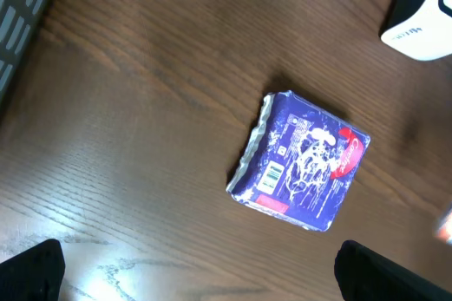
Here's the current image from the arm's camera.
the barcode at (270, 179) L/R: right
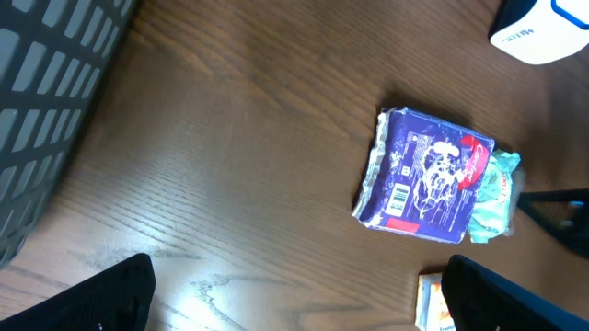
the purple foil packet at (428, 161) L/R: right
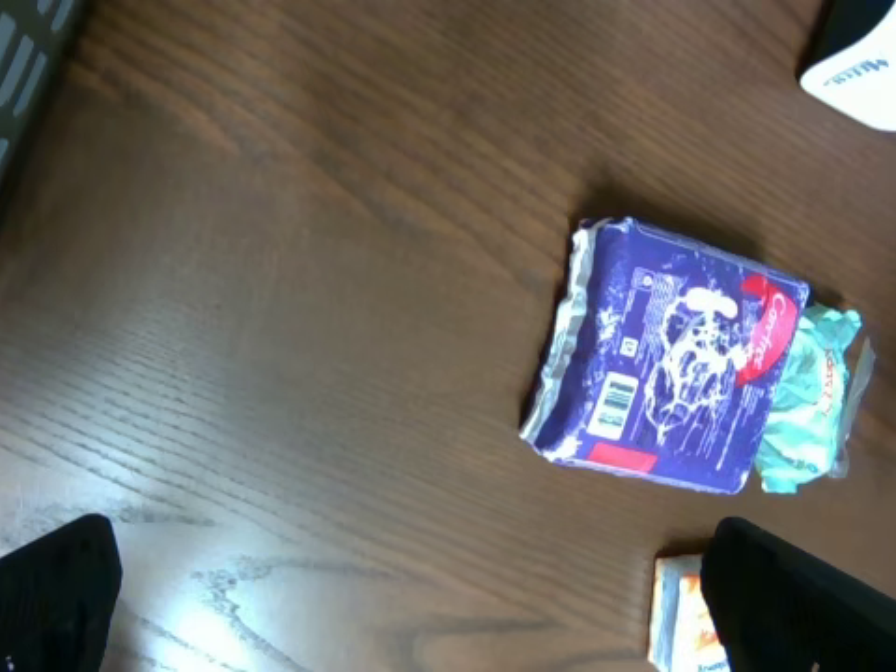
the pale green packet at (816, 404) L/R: right
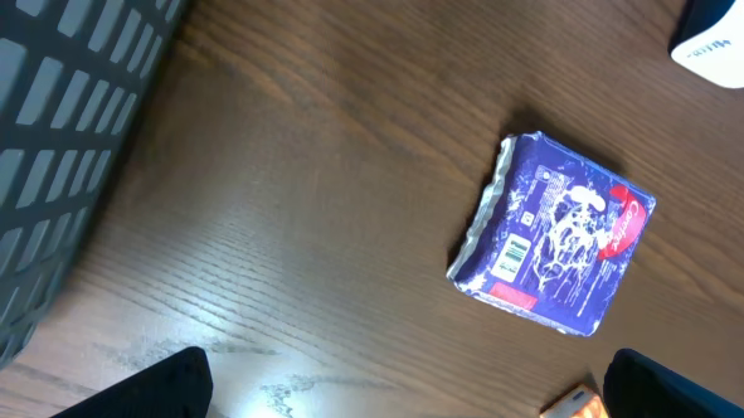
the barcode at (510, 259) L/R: right
